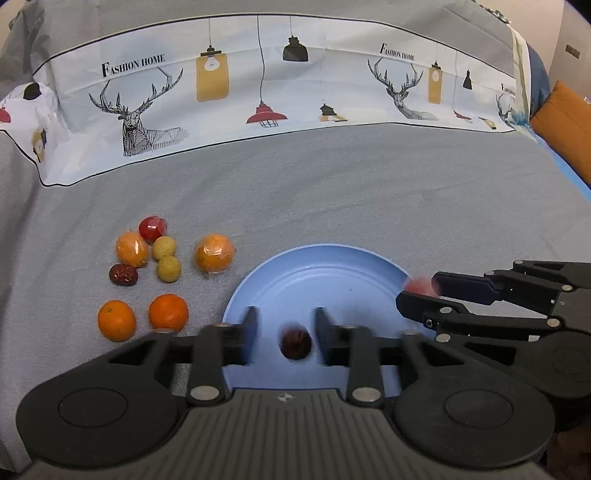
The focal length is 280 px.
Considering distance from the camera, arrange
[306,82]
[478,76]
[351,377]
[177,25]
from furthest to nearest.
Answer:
[478,76]
[306,82]
[177,25]
[351,377]

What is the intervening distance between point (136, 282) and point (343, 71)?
0.577 meters

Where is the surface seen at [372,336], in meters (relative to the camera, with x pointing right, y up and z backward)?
(0.031, -0.033, -0.095)

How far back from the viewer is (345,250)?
0.916 feet

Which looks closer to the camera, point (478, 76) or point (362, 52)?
point (362, 52)

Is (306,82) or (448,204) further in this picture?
(306,82)

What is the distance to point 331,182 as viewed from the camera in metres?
0.385

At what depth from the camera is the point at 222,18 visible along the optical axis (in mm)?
385

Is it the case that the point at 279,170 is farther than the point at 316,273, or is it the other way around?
the point at 279,170

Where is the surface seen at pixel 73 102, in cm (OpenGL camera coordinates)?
(-42.2, 28.5, -35.8)

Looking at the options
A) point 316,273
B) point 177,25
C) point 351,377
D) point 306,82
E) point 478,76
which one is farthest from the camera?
point 478,76

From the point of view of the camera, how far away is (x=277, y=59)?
1.487 ft

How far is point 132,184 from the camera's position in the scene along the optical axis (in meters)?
0.357

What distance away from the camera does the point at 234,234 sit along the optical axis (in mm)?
315

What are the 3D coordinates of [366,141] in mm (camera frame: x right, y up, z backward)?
(144, 195, -469)

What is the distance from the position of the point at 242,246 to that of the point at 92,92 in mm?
448

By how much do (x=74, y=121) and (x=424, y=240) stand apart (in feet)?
2.153

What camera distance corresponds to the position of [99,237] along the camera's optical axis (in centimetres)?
28.7

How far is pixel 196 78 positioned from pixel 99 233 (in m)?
0.339

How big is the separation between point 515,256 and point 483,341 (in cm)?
35.7

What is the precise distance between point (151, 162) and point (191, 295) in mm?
261

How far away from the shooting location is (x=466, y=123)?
630mm

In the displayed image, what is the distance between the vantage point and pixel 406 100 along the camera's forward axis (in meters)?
0.608
